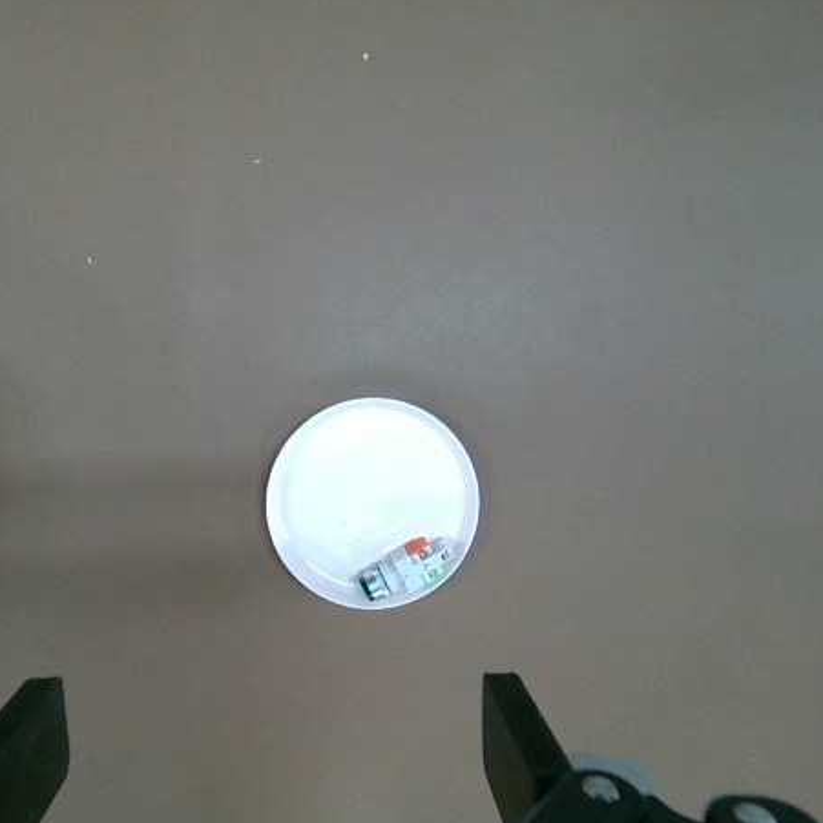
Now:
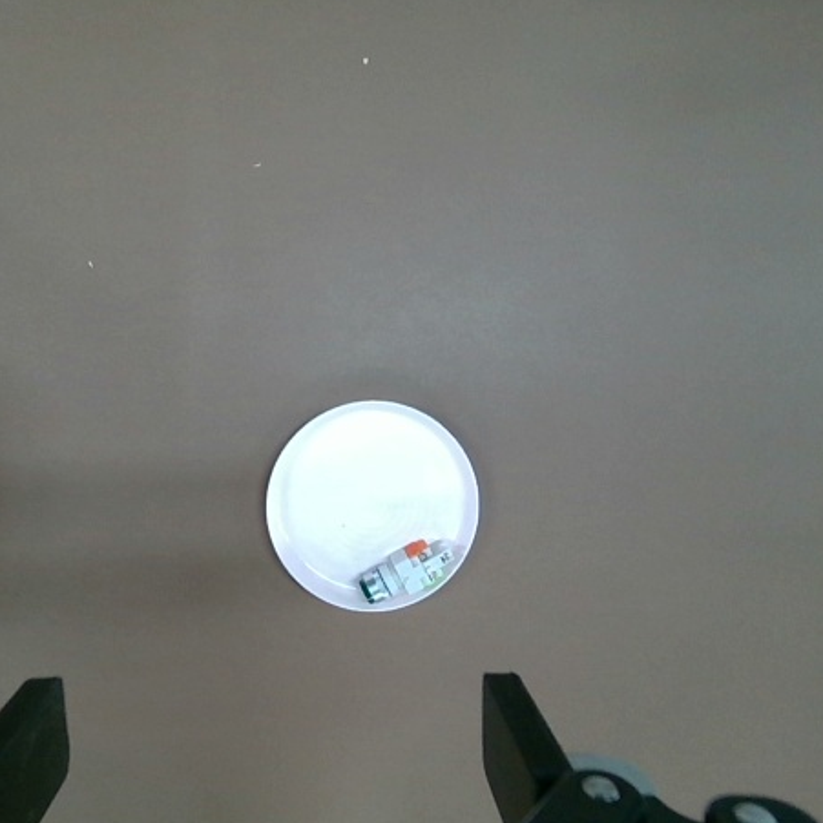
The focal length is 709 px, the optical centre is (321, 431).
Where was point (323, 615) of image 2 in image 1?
[323, 613]
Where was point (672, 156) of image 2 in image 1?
[673, 152]
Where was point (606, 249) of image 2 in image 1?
[607, 245]
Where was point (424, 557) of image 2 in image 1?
[424, 554]
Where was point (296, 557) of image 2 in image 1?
[296, 555]
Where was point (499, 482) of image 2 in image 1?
[499, 480]
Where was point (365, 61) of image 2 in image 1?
[365, 56]
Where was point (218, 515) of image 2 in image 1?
[217, 513]
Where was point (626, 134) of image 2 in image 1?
[627, 130]
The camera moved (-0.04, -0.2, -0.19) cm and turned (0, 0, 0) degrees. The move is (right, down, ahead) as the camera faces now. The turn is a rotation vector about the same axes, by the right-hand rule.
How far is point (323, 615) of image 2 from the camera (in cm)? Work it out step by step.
Same point in image 1: (323, 613)
Lens distortion: small
Without the rotation = (323, 613) rotated by (0, 0, 0) degrees = (323, 613)
Parallax in y = 613 - 615 = -2 px, too small to triangulate
Depth ≈ 63.6 cm
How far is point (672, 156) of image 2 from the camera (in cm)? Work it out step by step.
Same point in image 1: (673, 152)
Lens distortion: small
Without the rotation = (673, 152) rotated by (0, 0, 0) degrees = (673, 152)
Parallax in y = 152 - 156 = -4 px, too small to triangulate
Depth ≈ 61.3 cm
